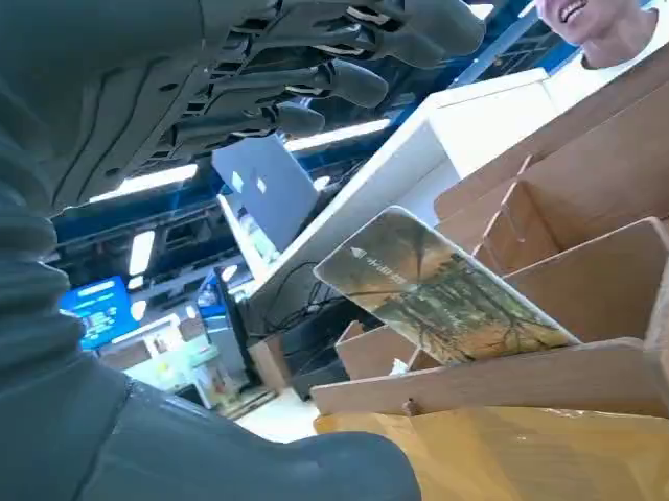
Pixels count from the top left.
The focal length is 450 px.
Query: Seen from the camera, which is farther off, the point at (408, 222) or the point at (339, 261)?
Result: The point at (339, 261).
